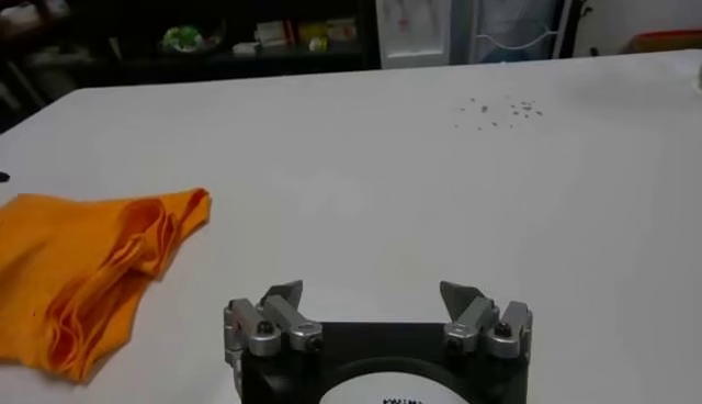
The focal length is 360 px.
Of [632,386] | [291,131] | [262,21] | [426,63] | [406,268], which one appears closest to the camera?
[632,386]

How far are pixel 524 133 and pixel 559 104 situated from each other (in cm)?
8.6

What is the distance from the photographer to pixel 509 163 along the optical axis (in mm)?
404

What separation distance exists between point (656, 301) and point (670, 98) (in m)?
0.333

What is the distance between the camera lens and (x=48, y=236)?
384 millimetres

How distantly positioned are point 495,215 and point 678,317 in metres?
0.150

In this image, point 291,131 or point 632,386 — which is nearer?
point 632,386

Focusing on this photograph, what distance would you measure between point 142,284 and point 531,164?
1.388 feet

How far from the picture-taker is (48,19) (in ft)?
5.250

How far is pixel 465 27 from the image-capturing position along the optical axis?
1.659m

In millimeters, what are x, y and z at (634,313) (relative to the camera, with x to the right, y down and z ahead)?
(204, 80, 260)

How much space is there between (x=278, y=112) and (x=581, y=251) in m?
0.458

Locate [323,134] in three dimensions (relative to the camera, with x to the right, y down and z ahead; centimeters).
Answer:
(-4.5, -9.7, 50.8)

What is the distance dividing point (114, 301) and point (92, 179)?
0.877 feet

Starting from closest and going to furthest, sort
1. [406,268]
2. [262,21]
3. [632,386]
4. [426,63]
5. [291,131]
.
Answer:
[632,386] → [406,268] → [291,131] → [426,63] → [262,21]

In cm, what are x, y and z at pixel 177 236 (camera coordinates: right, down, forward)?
(-19.2, 3.5, 38.5)

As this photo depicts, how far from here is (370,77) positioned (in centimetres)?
62.5

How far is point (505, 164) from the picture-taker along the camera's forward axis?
403mm

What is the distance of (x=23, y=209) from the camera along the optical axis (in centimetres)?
42.0

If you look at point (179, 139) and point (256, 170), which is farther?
point (179, 139)

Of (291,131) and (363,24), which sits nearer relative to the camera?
(291,131)

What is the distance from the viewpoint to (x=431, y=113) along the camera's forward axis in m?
0.507

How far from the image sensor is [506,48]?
1.557 meters
